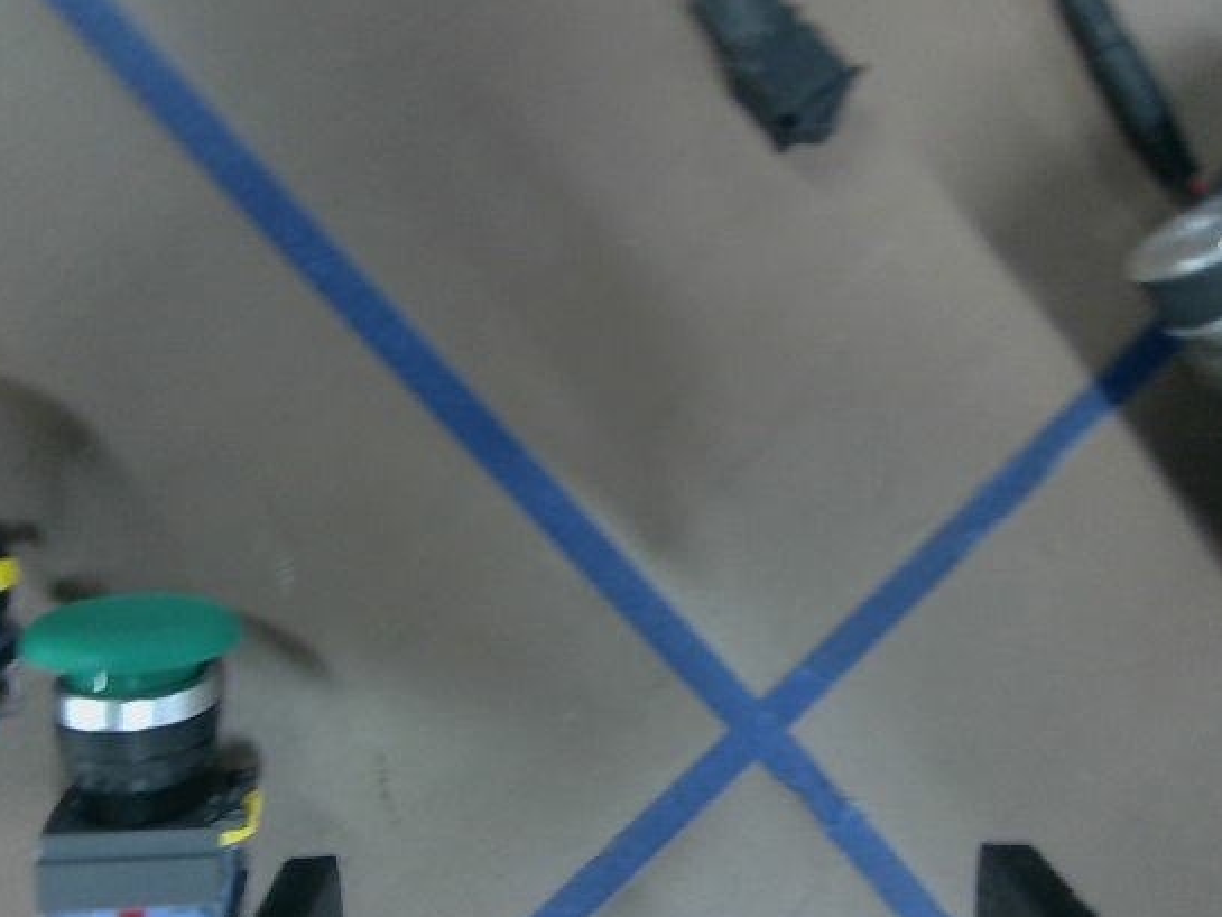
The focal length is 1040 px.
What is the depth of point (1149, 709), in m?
0.26
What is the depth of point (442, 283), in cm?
22.2
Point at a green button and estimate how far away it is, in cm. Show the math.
Position in the image: (122, 644)
Endpoints: (21, 646), (234, 646)
Apparent span = 234 − 21 = 213 px
Actual span ≈ 3.7 cm
Distance = focal length × actual span / apparent span = 1040 × 3.7 / 213 = 18.1 cm
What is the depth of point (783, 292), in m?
0.24
